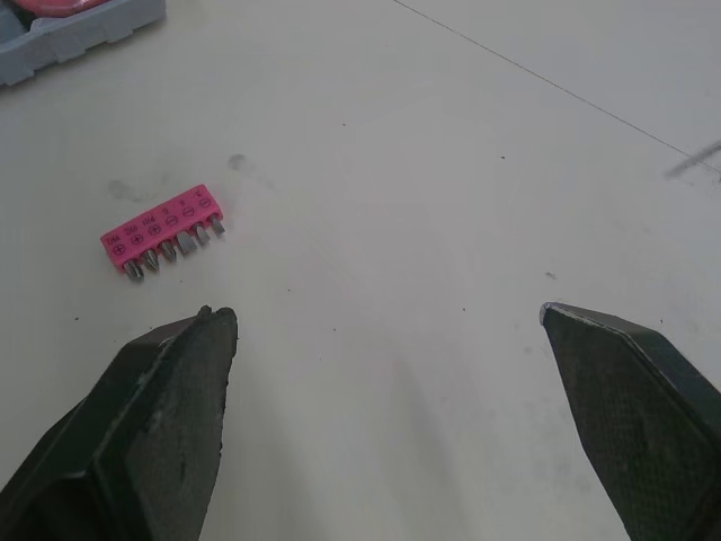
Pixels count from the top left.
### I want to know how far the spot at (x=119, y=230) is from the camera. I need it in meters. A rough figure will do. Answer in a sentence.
The spot at (x=119, y=230) is at a depth of 0.18 meters.

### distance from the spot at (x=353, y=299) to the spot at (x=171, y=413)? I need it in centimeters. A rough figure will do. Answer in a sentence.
A straight line from the spot at (x=353, y=299) to the spot at (x=171, y=413) would be 11 centimeters long.

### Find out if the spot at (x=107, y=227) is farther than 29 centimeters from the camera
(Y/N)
N

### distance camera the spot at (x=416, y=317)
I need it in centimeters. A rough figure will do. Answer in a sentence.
From the lens, the spot at (x=416, y=317) is about 17 centimeters away.

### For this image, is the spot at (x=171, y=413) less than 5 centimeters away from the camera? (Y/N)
N

